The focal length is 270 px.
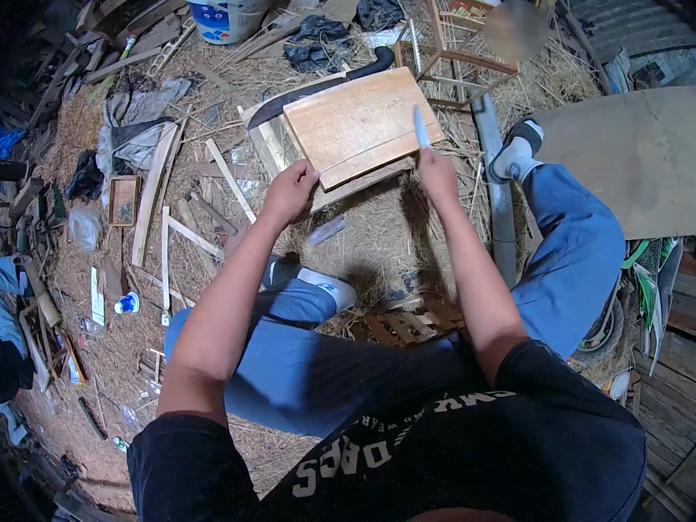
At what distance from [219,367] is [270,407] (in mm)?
124

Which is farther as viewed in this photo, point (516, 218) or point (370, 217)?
point (516, 218)

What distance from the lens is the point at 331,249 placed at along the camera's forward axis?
748 mm

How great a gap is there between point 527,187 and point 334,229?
1.706 ft

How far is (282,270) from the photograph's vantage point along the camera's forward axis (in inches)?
29.42

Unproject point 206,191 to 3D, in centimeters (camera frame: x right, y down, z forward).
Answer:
(-43.0, -21.0, 71.0)

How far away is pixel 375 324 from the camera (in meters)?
0.681

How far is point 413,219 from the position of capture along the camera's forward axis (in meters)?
0.791

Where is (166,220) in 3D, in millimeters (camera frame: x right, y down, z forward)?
(-570, -125, 686)

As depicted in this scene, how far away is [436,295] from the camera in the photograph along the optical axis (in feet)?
2.669

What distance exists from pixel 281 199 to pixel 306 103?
0.716 feet

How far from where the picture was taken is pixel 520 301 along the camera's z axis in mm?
407

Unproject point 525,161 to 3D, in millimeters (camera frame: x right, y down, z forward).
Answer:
(475, -276, 573)

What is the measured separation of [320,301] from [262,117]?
42.4 cm

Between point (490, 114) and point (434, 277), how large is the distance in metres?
0.593

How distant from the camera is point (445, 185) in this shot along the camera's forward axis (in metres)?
0.438

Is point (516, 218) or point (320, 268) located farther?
point (516, 218)

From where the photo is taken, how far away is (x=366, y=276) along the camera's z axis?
30.63 inches

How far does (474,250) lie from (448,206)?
0.288 feet

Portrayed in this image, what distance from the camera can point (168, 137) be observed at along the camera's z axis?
617mm
